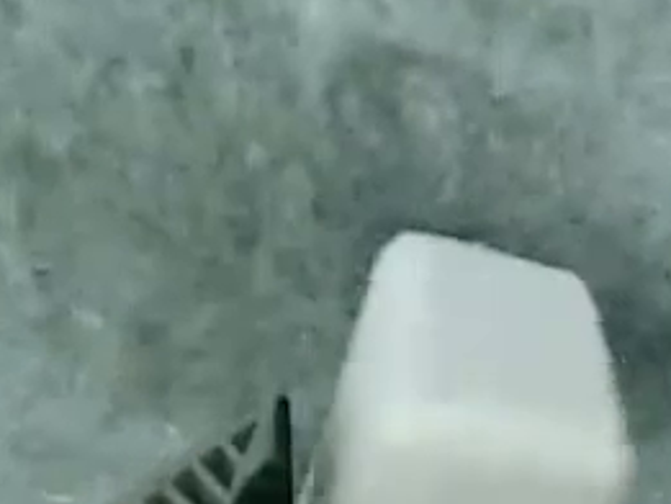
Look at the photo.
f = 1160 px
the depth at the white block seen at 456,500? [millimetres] 99 mm.
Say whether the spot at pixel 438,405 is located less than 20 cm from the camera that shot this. Yep.
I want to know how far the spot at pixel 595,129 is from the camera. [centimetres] 11.3 cm.
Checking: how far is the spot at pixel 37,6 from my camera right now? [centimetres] 11.3 cm.
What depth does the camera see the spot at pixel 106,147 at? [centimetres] 11.8 cm.
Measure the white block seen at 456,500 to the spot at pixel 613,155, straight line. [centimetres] 3.8 cm.
